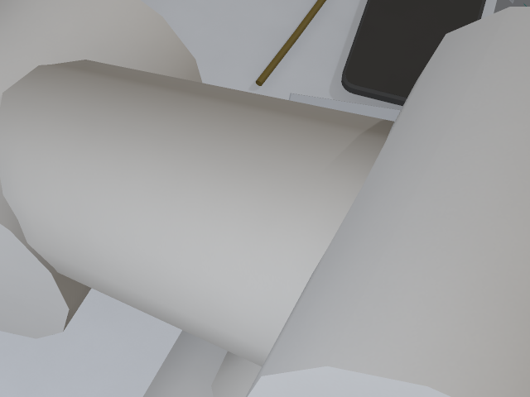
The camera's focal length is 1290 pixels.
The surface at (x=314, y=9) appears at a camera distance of 83.0 centimetres.
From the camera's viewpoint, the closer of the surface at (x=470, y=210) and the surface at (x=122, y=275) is the surface at (x=470, y=210).
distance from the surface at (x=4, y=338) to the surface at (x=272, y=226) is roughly 37.5 centimetres
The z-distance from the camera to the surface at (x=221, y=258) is 37.4 centimetres.
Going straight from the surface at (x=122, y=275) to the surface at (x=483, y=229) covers 16.7 centimetres.
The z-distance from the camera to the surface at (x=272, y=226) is 35.7 centimetres.
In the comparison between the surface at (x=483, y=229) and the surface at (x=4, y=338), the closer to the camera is the surface at (x=483, y=229).
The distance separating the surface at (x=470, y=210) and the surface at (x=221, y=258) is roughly 9.9 centimetres.
